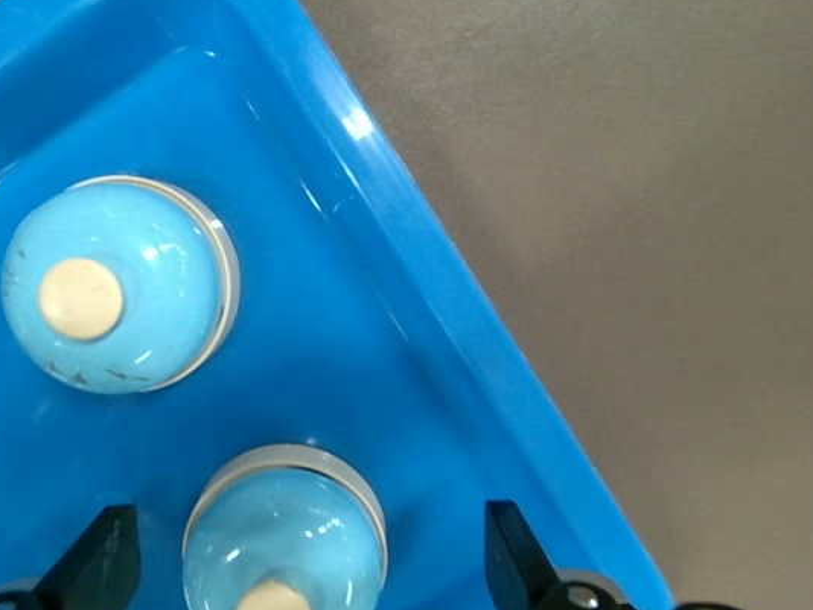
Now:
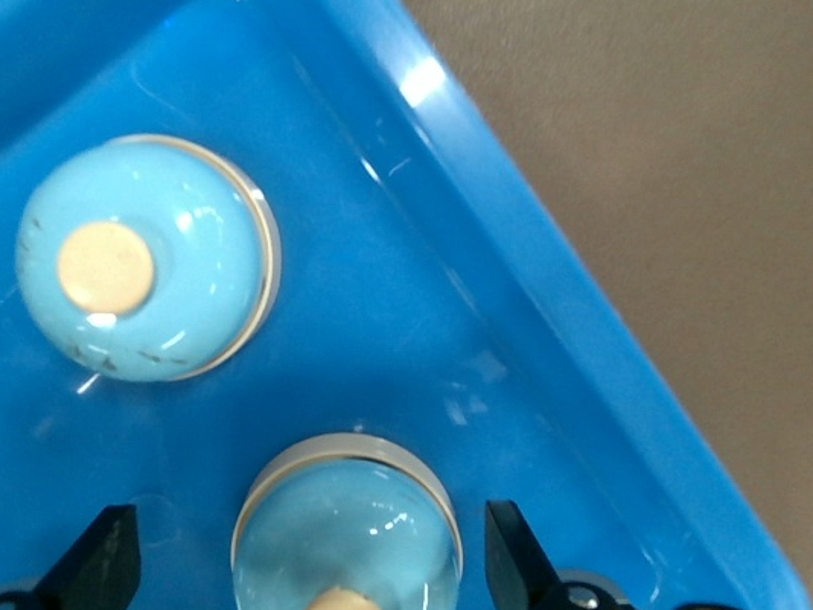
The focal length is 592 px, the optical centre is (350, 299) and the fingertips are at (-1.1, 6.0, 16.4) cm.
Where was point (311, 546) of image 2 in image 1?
[252, 543]
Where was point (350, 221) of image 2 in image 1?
[301, 251]
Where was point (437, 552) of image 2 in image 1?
[362, 553]
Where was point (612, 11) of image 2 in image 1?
[541, 86]
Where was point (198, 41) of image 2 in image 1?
[172, 91]
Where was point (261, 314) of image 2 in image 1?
[219, 335]
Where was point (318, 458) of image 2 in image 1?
[265, 466]
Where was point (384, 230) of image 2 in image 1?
[330, 262]
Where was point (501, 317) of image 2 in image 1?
[430, 351]
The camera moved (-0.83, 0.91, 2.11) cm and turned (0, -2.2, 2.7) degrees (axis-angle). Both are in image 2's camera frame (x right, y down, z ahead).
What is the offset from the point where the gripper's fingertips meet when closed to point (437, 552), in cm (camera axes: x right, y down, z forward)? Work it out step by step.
Same point in image 1: (362, 553)
Lens distortion: small
With the camera's turn undone = (362, 553) rotated by (0, 2.2, -2.7) degrees = (397, 552)
Disparity in x = 397 - 437 = -40 px
Pixels from centre = 397 - 350 = 47 px
Depth = (focal length * move right - pixels from centre * move ahead) / disparity = (592 * (-0.83) - 47 * 2.11) / (-40) = (-491.36 - 99.17) / (-40) = -590.53 / (-40) = 14.8 cm
Right of the camera = (x - centre x) * depth / focal length = (437 - 350) * 14.8 / 592 = 2.2 cm
Down from the camera = (y - centre y) * depth / focal length = (552 - 299) * 14.8 / 592 = 6.3 cm
From the fingertips = (right, down, depth) - fingertips = (2.2, 6.3, 14.8) - (-1.1, 6.0, 16.4) = (3.3, 0.3, -1.6) cm
Between the fingers? maybe
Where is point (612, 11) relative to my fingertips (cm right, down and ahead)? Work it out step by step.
Same point in image 1: (541, 86)
Lens distortion: small
With the camera's turn undone = (541, 86) rotated by (0, 2.2, -2.7) degrees = (556, 74)
Disparity in y = 74 - 11 = 63 px
Pixels from centre = 74 - 299 = -225 px
Depth = (focal length * move down - pixels from centre * move ahead) / disparity = (592 * 0.91 - (-225) * 2.11) / 63 = (538.72 - (-474.75)) / 63 = 1013.47 / 63 = 16.1 cm
Right of the camera ≈ 7.2 cm
Down from the camera ≈ -7.9 cm
From the fingertips = (right, down, depth) - fingertips = (7.2, -7.9, 16.1) - (-1.1, 6.0, 16.4) = (8.3, -13.9, -0.3) cm
Between the fingers? no
